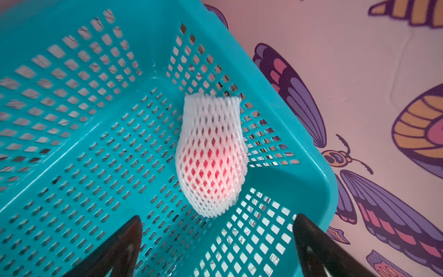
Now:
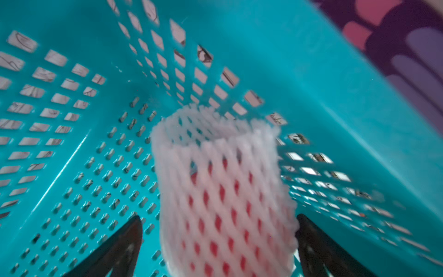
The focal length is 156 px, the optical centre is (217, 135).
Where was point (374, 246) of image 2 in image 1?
[282, 173]
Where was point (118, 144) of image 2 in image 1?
[138, 116]
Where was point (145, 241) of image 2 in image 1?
[146, 188]
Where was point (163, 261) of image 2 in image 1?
[157, 206]
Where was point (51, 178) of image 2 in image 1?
[85, 131]
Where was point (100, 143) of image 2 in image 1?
[125, 114]
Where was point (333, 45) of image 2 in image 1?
[257, 72]
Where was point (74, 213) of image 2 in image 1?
[95, 162]
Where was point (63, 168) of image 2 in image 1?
[95, 126]
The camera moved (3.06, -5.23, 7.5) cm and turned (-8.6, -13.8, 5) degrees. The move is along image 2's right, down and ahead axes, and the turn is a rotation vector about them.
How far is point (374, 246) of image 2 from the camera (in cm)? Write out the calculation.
Match in image 1: (282, 173)
Lens distortion: small, but non-square pixels can throw off triangulation
Depth by eye ≈ 8.9 cm
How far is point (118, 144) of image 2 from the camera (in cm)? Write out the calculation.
Match in image 1: (138, 116)
Lens distortion: small
Without the rotation = (138, 116) rotated by (8.6, 13.8, -5) degrees = (177, 99)
Disparity in x = 177 - 118 = 59 px
Pixels from centre = 177 - 217 = -40 px
Depth = (focal length · move right - pixels from centre · move ahead) / disparity = (156 · 3.06 - (-40) · 7.5) / 59 = (477.36 - (-300)) / 59 = 777.36 / 59 = 13.2 cm
